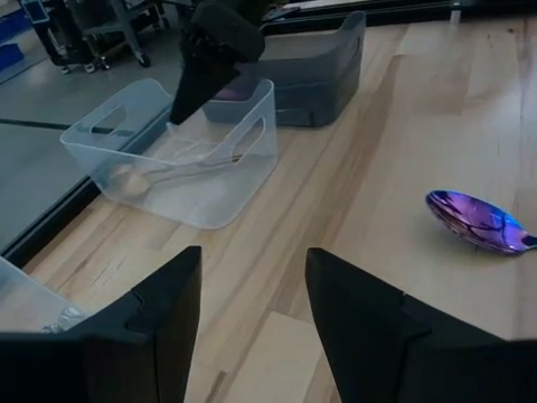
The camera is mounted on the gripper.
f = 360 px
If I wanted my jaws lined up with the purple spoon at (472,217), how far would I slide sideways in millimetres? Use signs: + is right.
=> 152
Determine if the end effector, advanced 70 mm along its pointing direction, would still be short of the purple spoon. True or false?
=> true
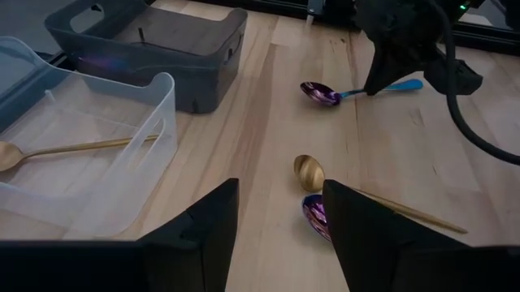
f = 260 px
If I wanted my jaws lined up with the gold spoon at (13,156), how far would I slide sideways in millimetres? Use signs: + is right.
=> -241
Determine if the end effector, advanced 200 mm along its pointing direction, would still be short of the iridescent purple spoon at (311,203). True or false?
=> false
